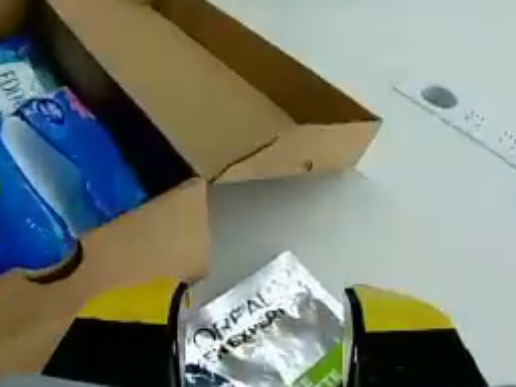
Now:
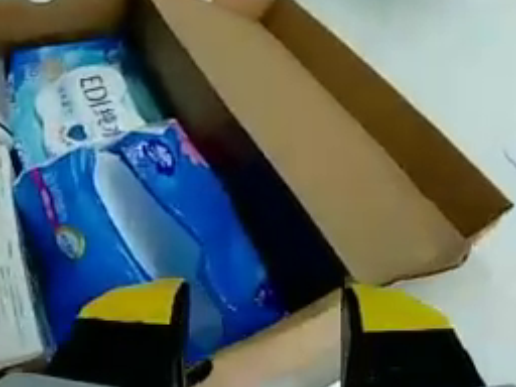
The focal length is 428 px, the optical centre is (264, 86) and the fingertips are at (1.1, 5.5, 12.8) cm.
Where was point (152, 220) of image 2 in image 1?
[47, 160]
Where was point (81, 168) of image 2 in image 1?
out of view
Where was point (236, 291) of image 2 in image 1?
[118, 204]
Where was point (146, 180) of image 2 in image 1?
[42, 130]
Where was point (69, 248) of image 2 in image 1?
out of view
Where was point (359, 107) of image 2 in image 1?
[242, 65]
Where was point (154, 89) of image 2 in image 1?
[58, 75]
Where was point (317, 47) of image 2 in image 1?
[200, 19]
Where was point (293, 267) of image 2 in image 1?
[162, 182]
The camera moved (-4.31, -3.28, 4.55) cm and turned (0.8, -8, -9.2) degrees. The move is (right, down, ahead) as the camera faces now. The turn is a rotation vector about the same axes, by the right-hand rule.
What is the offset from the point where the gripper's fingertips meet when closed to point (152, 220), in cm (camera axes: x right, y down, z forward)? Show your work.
In image 1: (47, 160)
Lens distortion: large, but it has little effect on this depth
Without the rotation = (47, 160) rotated by (-0.8, 8, 9.2) degrees = (108, 133)
Shift in y = 133 − 220 = -87 px
Pixels from centre = 133 − 86 = 47 px
Depth = (focal length × move down − pixels from centre × move ahead) / shift = (428 × (-3.28) − 47 × 4.55) / (-87) = (-1403.84 − 213.85) / (-87) = -1617.69 / (-87) = 18.6 cm
Right of the camera ≈ -5.1 cm
Down from the camera ≈ 6.2 cm
From the fingertips = (right, down, depth) − fingertips = (-5.1, 6.2, 18.6) − (1.1, 5.5, 12.8) = (-6.2, 0.7, 5.8) cm
Would closing now pinch that exact spot? no
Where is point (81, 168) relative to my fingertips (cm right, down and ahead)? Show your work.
In image 1: out of view, so can't triangulate
Estimated depth ≈ 18.6 cm
Right of the camera ≈ -8.6 cm
Down from the camera ≈ 3.8 cm
From the fingertips = (right, down, depth) − fingertips = (-8.6, 3.8, 18.6) − (1.1, 5.5, 12.8) = (-9.7, -1.7, 5.8) cm
Would closing now pinch that exact spot? no
